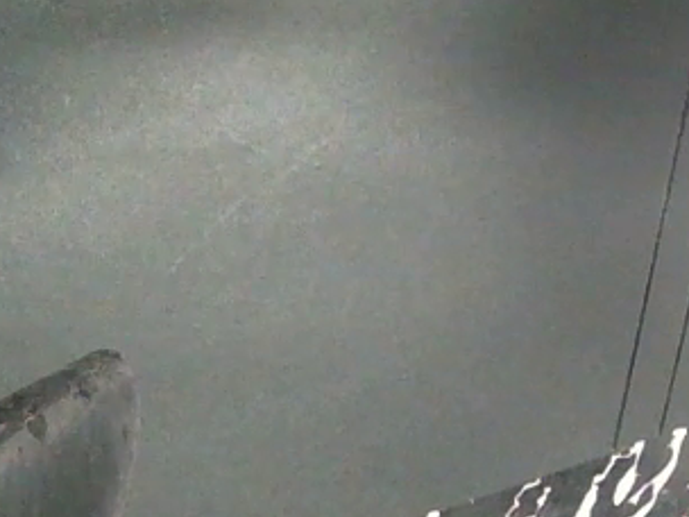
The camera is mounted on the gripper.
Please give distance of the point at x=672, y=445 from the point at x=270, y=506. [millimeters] It comes to 152 millimeters.
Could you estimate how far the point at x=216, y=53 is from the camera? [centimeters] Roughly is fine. Estimated at 20 centimeters.
